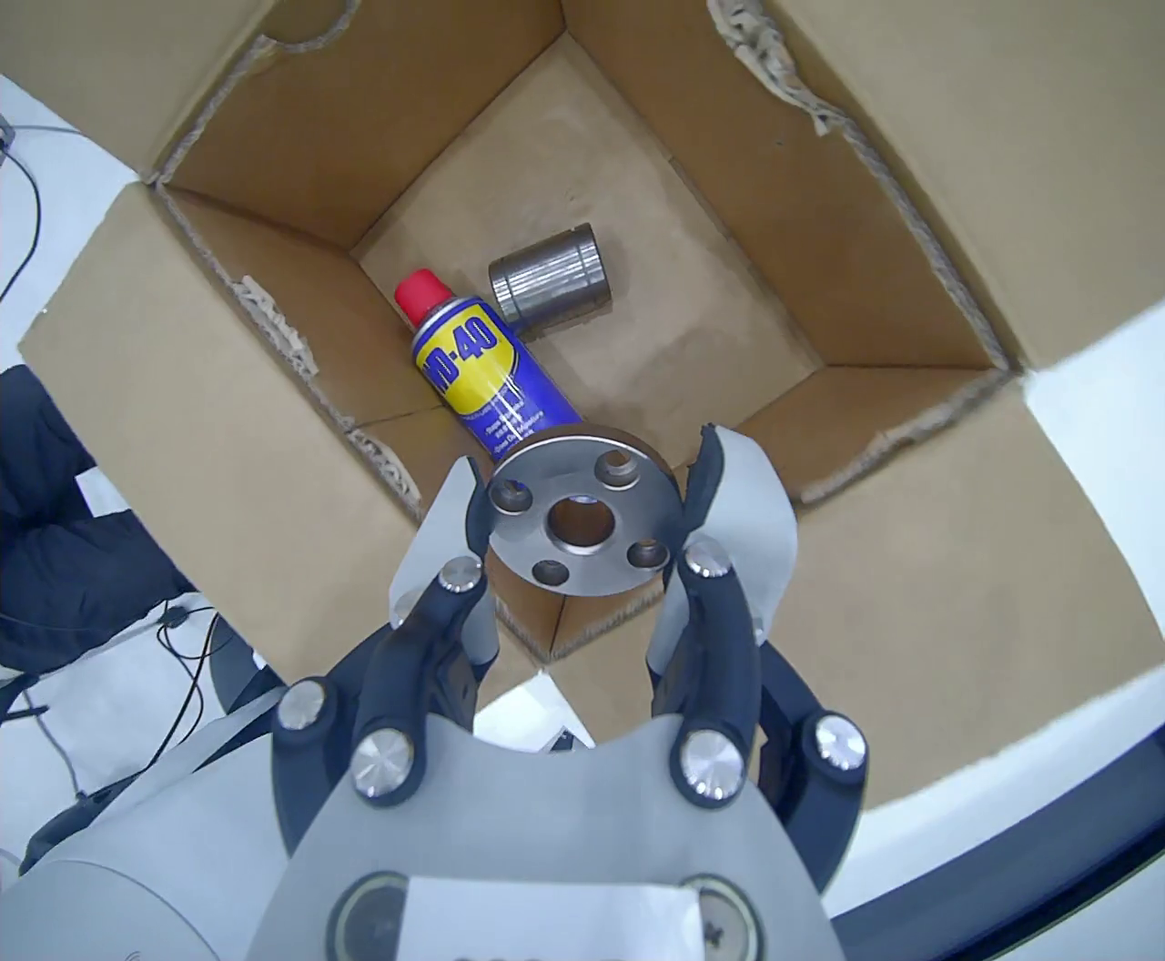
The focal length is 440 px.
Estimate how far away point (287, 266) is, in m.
0.239
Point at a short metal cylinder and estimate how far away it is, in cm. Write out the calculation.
Location: (551, 282)
Opposite edges: (496, 308), (602, 263)
Size in pixels = sqrt((602 - 496)**2 + (308 - 263)**2) = 115 px
True size ~ 7.3 cm
Distance = focal length * true size / size in pixels = 440 * 7.3 / 115 = 27.9 cm
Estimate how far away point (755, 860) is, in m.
0.052
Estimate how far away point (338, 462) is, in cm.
19.4
